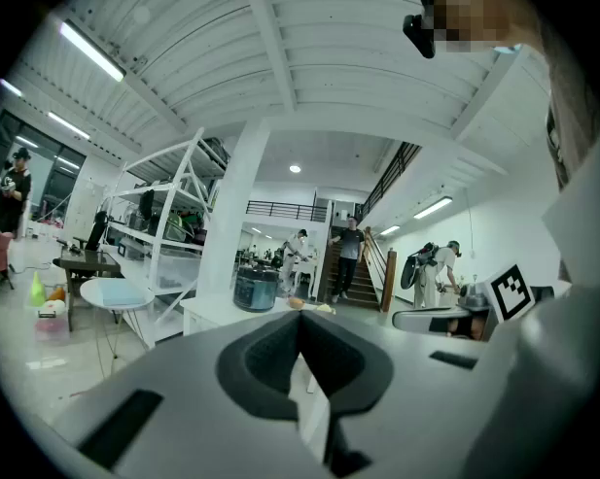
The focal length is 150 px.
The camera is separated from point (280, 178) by 766.8 cm.
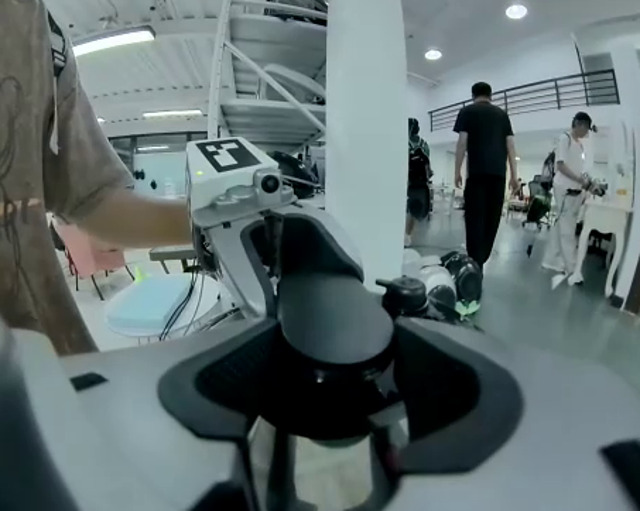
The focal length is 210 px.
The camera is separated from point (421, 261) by 101.2 cm.
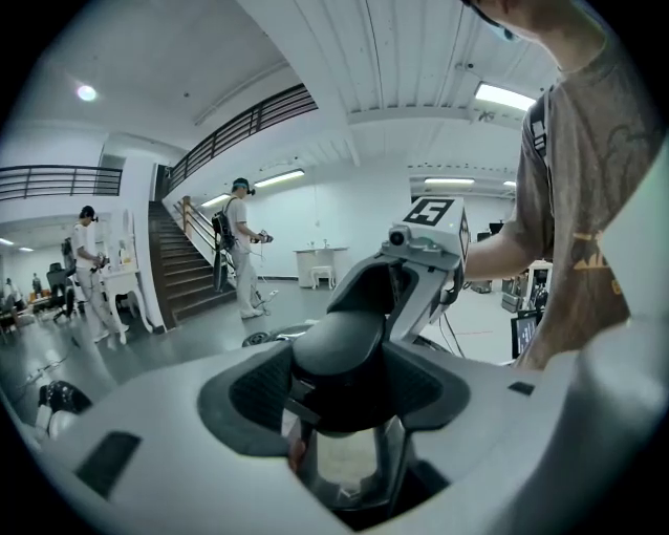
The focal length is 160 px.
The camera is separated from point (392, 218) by 292.0 cm.
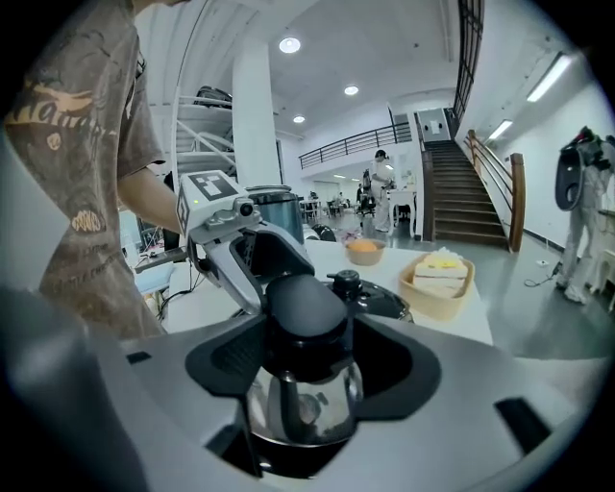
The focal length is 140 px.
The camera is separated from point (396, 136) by 455.2 cm.
